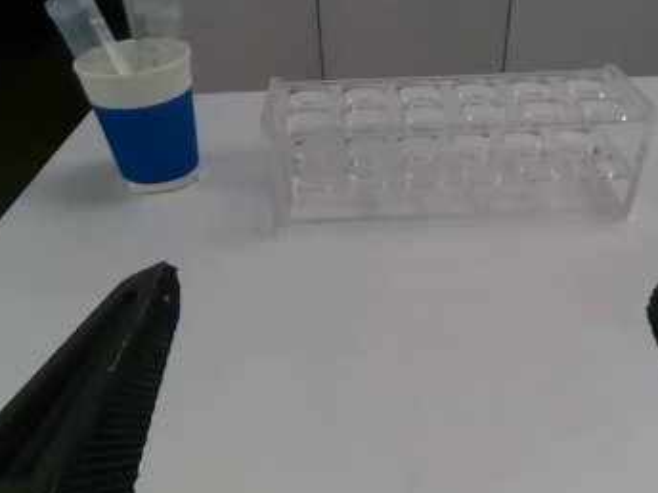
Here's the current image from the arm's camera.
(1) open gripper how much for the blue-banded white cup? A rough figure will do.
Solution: approx. 0.06 m
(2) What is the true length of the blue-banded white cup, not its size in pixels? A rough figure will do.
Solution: approx. 0.10 m
